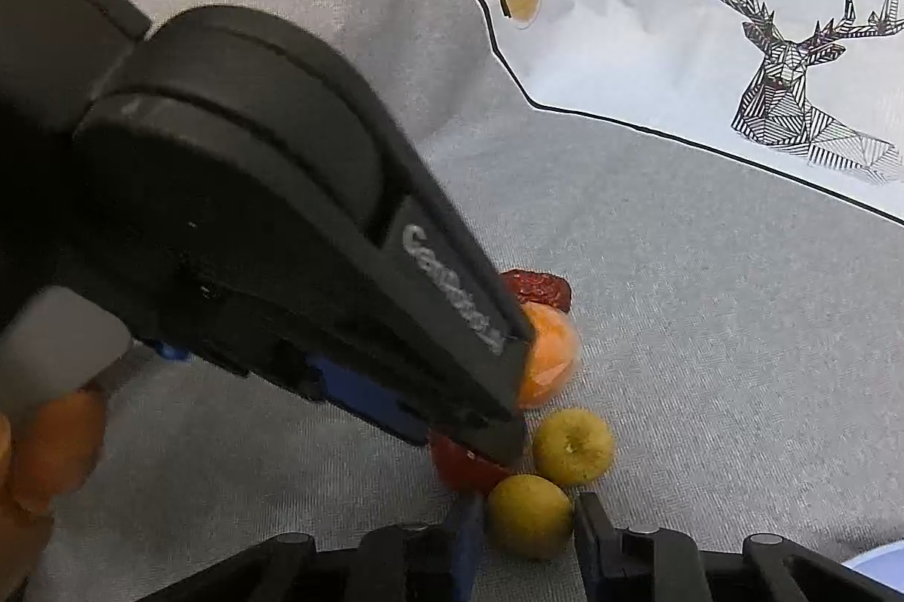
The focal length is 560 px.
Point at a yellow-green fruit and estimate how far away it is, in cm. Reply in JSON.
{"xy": [528, 507], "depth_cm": 14.1}
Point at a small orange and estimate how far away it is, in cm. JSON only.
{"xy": [553, 357], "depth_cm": 19.6}
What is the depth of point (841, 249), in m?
0.255
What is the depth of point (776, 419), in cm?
20.0
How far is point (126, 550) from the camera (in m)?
0.181
